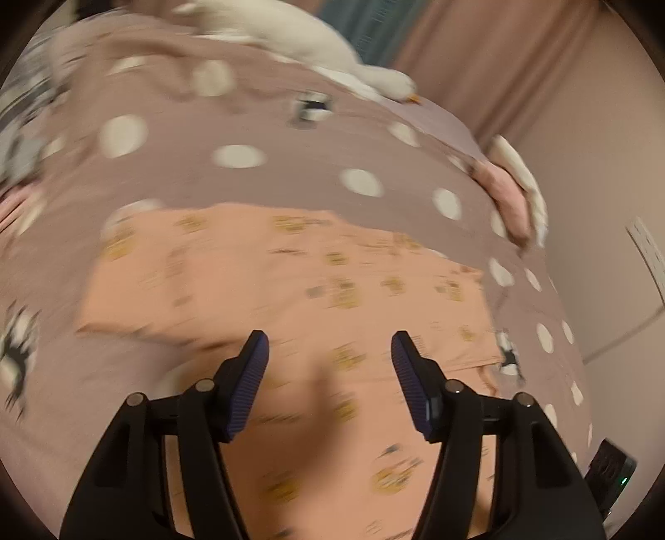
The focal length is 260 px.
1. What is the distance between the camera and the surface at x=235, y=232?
~22.9 cm
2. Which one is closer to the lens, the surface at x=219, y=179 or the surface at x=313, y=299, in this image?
The surface at x=313, y=299
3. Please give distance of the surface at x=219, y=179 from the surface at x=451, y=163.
~51.1 cm
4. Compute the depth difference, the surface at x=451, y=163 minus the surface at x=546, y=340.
~14.6 cm
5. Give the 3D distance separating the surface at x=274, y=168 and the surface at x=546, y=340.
~60.5 cm
